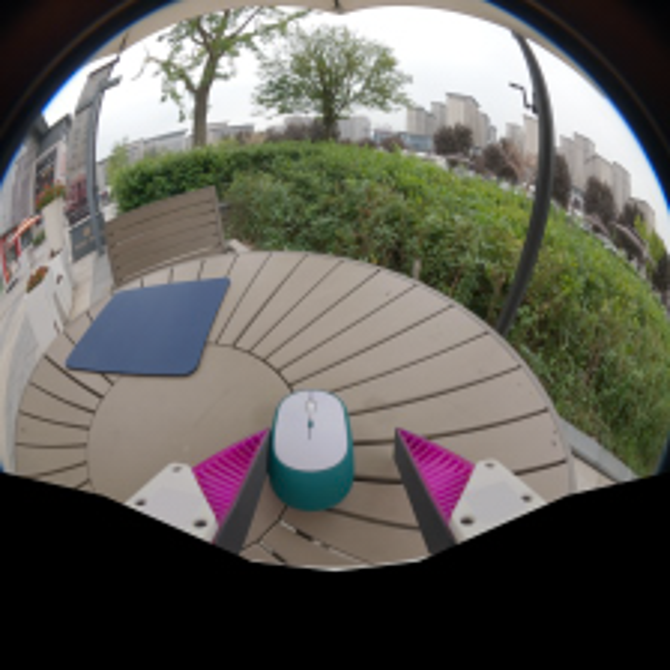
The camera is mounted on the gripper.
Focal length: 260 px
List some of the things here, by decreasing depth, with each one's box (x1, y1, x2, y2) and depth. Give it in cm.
- brown wooden chair: [105, 185, 224, 287], 71.5 cm
- blue mouse pad: [66, 278, 230, 377], 29.2 cm

